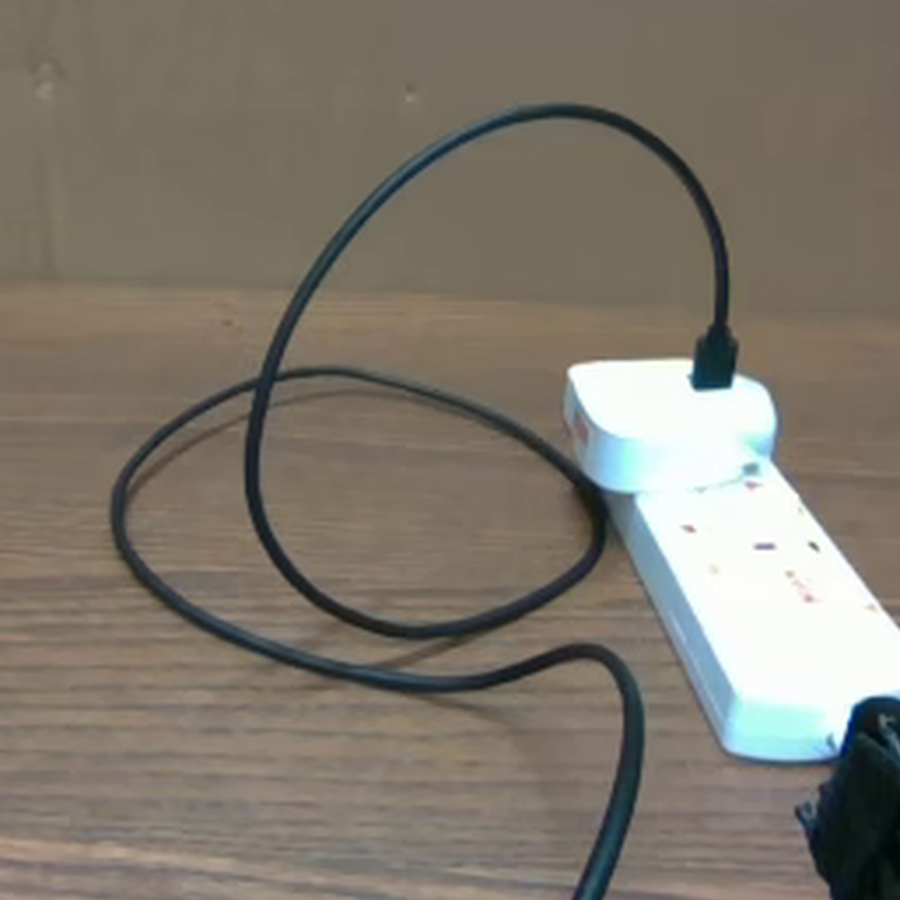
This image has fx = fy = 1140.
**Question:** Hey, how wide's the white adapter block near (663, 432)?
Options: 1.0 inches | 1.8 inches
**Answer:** 1.8 inches

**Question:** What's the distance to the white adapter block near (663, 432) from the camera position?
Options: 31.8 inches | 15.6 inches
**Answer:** 15.6 inches

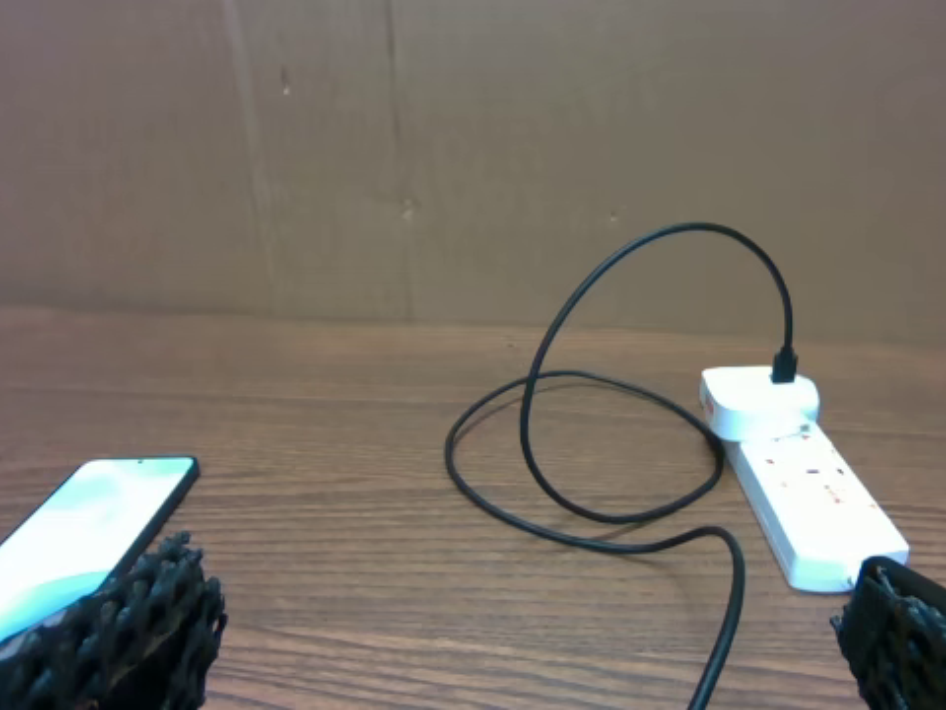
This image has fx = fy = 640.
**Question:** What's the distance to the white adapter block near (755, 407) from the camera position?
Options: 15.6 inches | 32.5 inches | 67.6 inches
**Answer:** 15.6 inches

